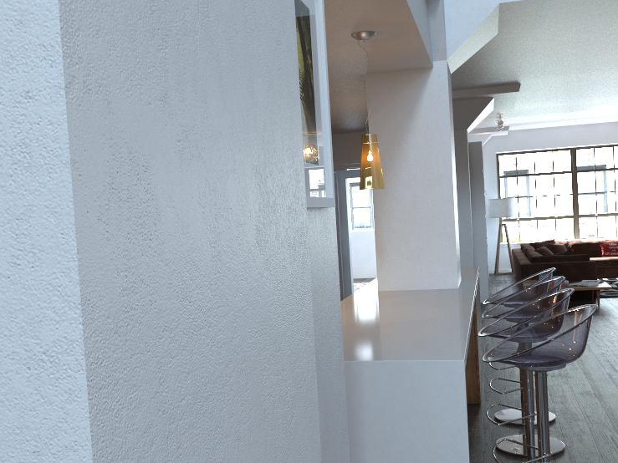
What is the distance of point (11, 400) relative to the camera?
1.53ft

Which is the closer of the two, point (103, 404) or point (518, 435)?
point (103, 404)

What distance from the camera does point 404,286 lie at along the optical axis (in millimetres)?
5607

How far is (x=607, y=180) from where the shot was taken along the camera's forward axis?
15.6 metres

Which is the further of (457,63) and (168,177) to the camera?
(457,63)

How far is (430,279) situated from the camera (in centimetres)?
556

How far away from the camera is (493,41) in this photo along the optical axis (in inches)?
261

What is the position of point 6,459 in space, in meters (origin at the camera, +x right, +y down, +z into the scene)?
(-0.19, 0.15, 0.47)

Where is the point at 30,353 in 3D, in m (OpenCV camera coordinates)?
(-0.18, 0.08, 0.46)

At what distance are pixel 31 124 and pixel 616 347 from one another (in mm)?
7639

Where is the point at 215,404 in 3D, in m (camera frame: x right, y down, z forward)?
(-0.08, 0.15, 0.66)

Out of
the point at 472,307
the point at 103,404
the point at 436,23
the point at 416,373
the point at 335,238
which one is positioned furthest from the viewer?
the point at 436,23

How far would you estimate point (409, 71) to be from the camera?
18.2 ft

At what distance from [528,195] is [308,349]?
15.7m

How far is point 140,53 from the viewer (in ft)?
1.81

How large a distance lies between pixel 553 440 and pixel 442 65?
272 centimetres

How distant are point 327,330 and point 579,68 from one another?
8.10 m

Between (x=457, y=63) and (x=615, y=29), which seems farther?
(x=615, y=29)

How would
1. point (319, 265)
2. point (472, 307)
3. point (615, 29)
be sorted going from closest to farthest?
point (319, 265), point (472, 307), point (615, 29)

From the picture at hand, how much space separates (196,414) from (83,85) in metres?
0.29

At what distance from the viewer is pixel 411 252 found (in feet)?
18.3

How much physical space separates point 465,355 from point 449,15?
3.20 metres

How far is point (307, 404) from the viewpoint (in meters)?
0.98
